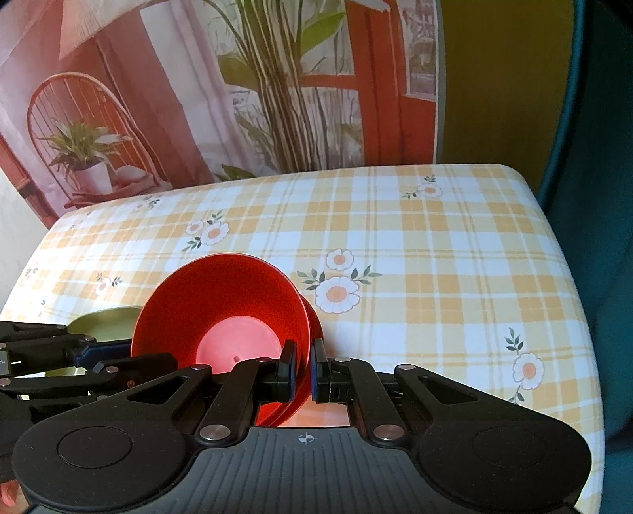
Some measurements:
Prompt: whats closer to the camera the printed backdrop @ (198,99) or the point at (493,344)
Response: The point at (493,344)

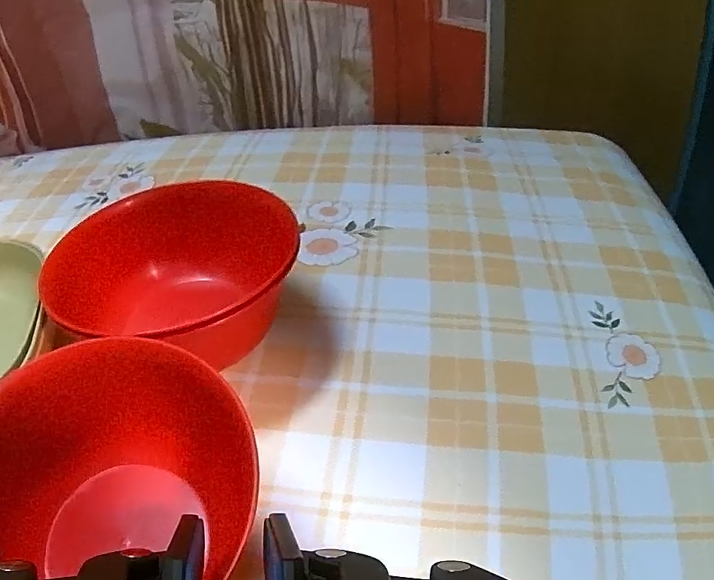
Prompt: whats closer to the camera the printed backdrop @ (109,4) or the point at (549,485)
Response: The point at (549,485)

